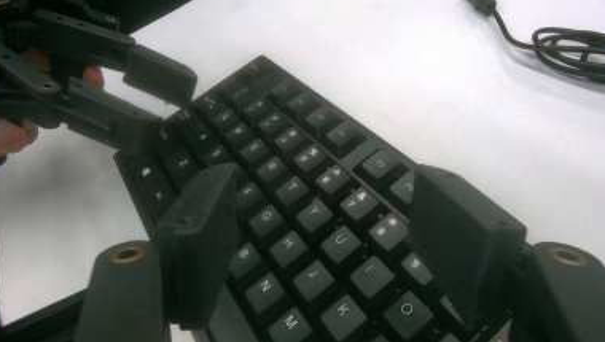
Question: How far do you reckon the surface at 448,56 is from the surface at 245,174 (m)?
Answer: roughly 0.162 m

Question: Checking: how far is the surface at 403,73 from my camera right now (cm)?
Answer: roughly 23.8 cm

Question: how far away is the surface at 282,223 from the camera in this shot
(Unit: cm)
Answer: roughly 16.4 cm

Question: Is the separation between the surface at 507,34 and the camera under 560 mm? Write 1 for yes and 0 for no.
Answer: 1

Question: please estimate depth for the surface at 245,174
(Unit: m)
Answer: roughly 0.187 m

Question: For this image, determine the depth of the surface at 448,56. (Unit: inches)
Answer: roughly 9.4 in

